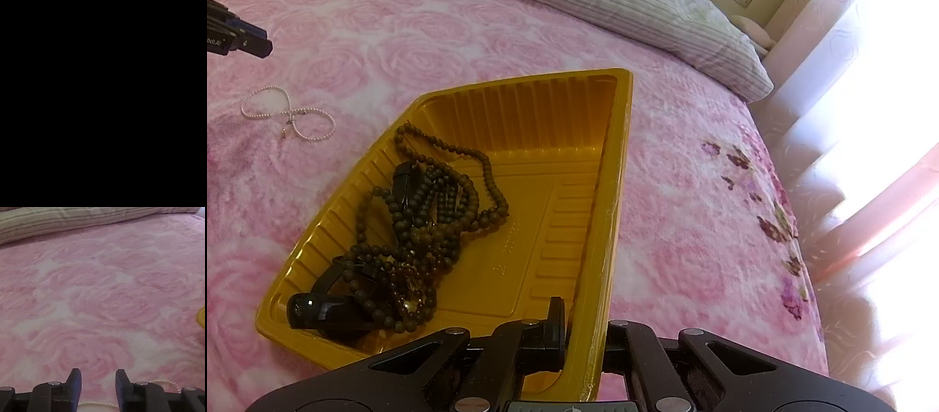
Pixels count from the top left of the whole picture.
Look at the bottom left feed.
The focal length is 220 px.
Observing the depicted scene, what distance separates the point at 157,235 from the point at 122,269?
23.9cm

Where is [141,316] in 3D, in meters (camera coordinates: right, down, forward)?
(0.062, 0.011, 0.346)

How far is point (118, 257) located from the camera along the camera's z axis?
50.1cm

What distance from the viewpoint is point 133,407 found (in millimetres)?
91

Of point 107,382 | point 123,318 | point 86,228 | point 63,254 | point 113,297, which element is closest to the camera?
point 107,382

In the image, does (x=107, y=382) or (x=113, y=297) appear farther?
(x=113, y=297)

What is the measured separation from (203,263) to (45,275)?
0.37 m

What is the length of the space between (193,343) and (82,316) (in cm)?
17.3

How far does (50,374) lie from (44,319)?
0.10 metres

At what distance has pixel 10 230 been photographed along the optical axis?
51.6 cm

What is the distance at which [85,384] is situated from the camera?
0.25 meters

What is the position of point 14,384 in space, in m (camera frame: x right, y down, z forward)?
(-0.106, 0.090, 0.240)

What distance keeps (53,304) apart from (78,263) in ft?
0.48

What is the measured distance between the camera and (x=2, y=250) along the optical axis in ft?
1.73

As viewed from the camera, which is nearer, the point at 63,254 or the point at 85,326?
the point at 85,326

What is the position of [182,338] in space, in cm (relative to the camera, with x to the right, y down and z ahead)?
(11.8, 4.1, 31.0)

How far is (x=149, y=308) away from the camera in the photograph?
36.3 cm

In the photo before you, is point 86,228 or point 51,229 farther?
point 86,228

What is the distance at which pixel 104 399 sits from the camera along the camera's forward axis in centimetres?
23.3

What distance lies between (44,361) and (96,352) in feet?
0.23

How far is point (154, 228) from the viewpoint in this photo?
2.172 feet

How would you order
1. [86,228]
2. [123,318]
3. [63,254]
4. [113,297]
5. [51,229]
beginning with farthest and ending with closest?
1. [86,228]
2. [51,229]
3. [63,254]
4. [113,297]
5. [123,318]

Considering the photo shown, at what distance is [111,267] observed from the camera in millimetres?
465
